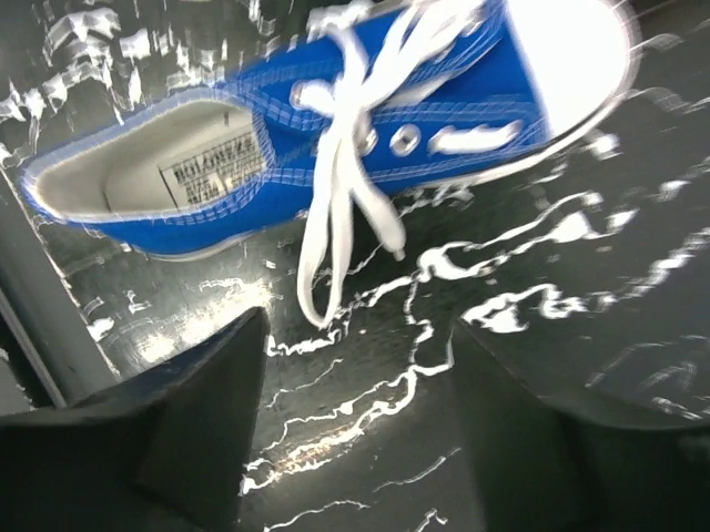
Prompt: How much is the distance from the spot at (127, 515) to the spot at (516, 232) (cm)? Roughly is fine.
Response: 21 cm

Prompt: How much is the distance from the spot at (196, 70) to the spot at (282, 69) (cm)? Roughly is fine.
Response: 7 cm

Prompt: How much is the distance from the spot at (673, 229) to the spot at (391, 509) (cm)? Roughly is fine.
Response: 22 cm

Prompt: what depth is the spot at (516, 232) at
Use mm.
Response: 234 mm

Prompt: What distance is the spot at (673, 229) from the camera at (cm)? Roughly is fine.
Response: 24 cm

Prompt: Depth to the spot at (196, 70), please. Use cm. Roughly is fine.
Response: 22 cm

